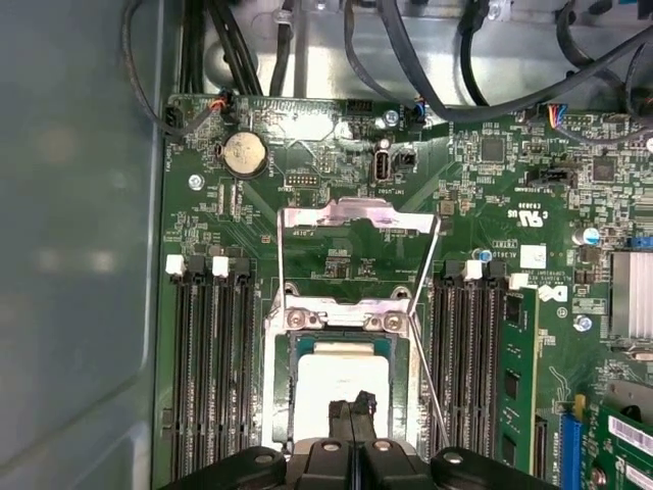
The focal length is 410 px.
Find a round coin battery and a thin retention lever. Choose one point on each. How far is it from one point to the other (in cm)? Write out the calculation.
Round coin battery: pixel (246, 153), depth ≈ 19.4 cm
Thin retention lever: pixel (427, 372), depth ≈ 19.8 cm
Gap in the image plane ≈ 13.8 cm
Depth gap = 19.8 − 19.4 = 0.4 cm
Distance = √(gap in the image plane² + depth gap²) = √(13.8² + 0.4²) = 13.8 cm
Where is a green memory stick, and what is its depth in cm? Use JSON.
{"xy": [519, 379], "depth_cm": 17.8}
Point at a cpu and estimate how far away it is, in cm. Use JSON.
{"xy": [327, 373], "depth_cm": 19.1}
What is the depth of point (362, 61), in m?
0.215
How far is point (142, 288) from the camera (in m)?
0.184
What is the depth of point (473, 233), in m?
0.202
